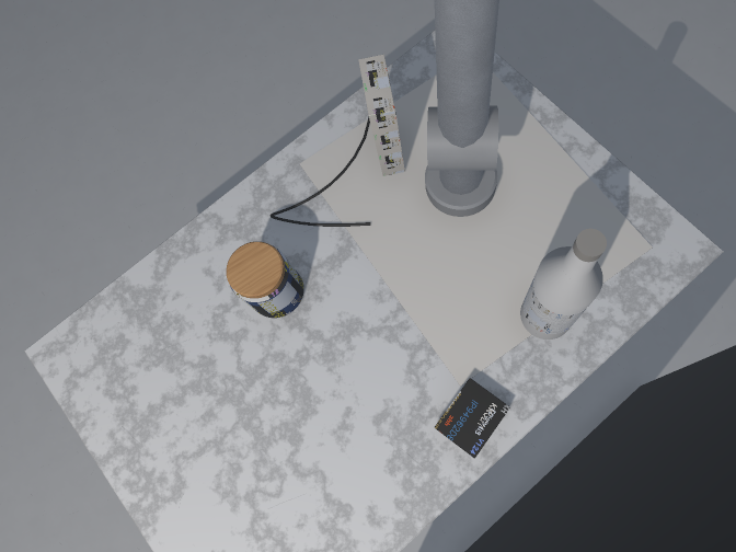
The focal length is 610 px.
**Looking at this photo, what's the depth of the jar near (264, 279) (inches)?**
32.7

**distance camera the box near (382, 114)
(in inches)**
32.1

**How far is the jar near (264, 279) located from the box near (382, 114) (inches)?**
10.8

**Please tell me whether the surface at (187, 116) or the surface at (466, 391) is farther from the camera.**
surface at (187, 116)

